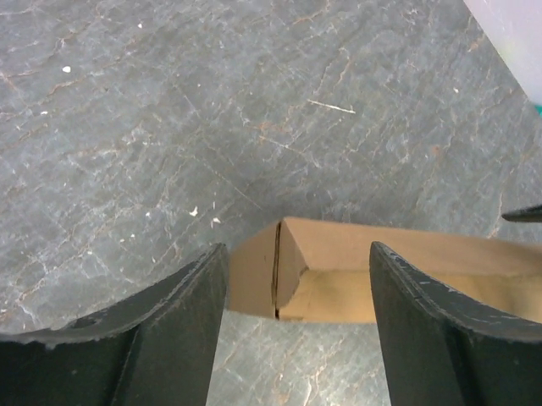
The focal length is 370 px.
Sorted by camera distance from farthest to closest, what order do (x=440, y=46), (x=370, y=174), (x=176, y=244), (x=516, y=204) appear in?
(x=440, y=46), (x=516, y=204), (x=370, y=174), (x=176, y=244)

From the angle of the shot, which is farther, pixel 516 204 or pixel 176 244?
pixel 516 204

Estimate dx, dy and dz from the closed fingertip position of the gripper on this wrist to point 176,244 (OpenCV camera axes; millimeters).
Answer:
(-108, 24, 239)

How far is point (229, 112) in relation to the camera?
1.453 feet

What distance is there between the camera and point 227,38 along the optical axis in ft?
1.538

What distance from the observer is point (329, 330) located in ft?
1.332

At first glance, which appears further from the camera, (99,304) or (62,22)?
(62,22)

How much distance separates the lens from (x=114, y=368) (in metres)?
0.060

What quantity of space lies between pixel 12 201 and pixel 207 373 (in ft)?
1.089

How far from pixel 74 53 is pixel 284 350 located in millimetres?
391

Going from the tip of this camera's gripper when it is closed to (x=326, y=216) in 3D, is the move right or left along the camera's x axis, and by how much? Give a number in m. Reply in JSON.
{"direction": "right", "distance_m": 0.057}

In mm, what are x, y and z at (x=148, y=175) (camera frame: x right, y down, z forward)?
(-128, -29, 399)

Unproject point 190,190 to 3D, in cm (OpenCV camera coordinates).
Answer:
(-8.6, -1.3, 40.7)

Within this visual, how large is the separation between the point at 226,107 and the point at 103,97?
131 millimetres

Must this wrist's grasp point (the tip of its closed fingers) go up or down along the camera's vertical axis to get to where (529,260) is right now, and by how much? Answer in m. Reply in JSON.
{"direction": "down", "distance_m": 0.024}

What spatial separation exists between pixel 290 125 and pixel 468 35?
0.399m

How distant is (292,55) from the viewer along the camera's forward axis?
0.490 metres

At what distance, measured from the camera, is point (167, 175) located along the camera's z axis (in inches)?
15.90

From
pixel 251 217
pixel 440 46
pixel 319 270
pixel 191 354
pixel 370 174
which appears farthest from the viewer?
pixel 440 46

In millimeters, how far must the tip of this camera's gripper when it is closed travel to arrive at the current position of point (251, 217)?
270

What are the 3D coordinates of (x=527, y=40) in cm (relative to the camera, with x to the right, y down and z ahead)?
(45.3, -28.9, 60.6)

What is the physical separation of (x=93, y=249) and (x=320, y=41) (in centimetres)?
38.9

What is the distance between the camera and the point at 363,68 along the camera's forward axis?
1.699ft

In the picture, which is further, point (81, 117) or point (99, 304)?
point (81, 117)

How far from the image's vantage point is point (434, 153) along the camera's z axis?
514mm

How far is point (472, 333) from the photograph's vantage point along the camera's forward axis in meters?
0.059

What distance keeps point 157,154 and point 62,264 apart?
14.1 cm
